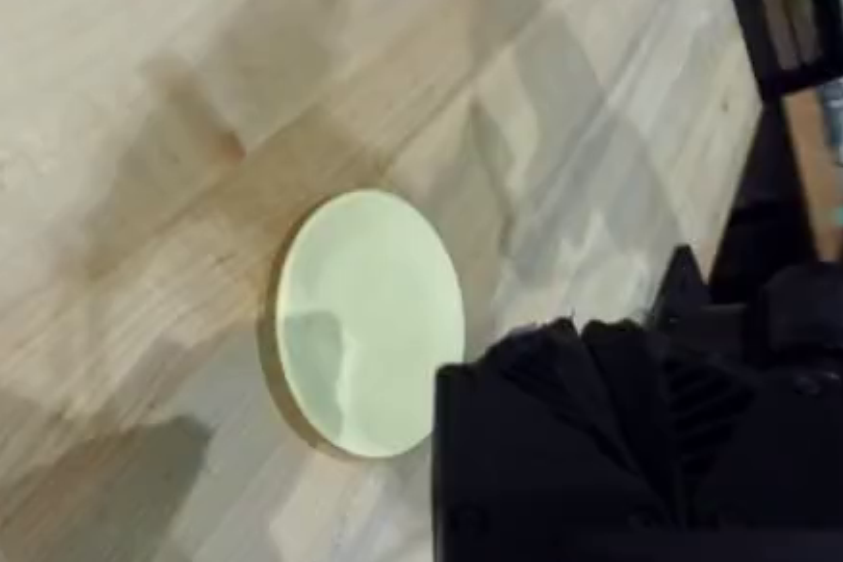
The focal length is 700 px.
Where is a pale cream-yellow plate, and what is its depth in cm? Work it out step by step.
Pixel: (370, 324)
Opposite edges: (333, 447), (400, 198)
Apparent size = √((400 − 333)² + (447 − 198)²) = 258 px
Real size ≈ 11.6 cm
Depth = focal length × real size / apparent size = 700 × 11.6 / 258 = 31.5 cm
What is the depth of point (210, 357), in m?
0.248
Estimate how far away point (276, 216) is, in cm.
27.6
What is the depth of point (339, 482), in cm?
28.8
